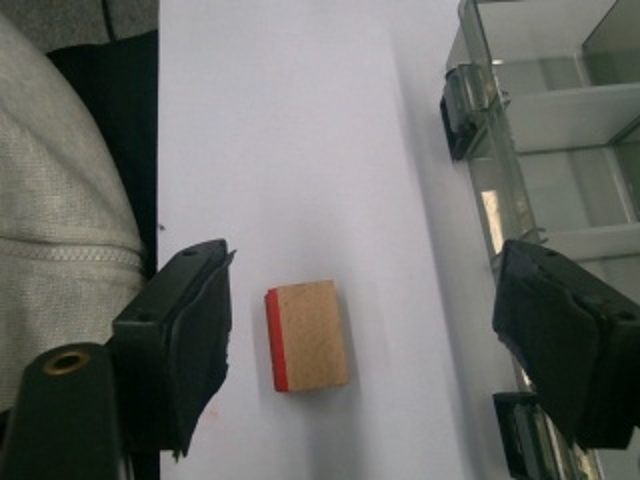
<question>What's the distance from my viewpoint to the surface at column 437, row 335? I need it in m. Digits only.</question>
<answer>0.163</answer>
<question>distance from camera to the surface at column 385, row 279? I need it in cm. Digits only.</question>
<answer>16.9</answer>
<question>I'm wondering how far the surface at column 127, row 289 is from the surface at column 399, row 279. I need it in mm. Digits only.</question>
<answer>135</answer>
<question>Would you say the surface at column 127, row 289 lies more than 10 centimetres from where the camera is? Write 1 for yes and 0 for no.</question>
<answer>1</answer>
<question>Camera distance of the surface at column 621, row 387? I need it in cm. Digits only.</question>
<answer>6.6</answer>
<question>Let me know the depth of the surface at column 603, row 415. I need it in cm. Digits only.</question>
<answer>6.8</answer>
